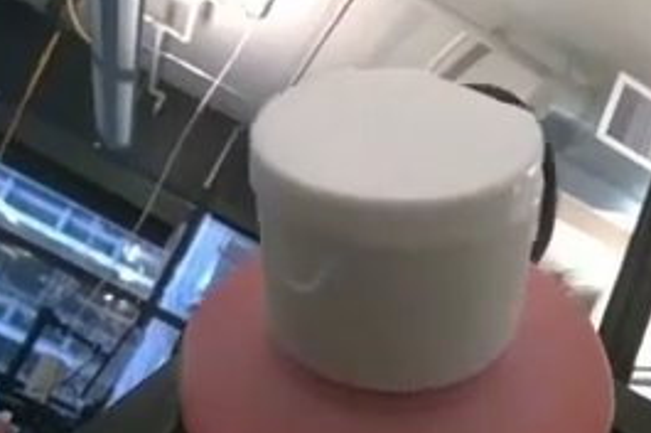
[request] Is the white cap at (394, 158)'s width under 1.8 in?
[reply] yes
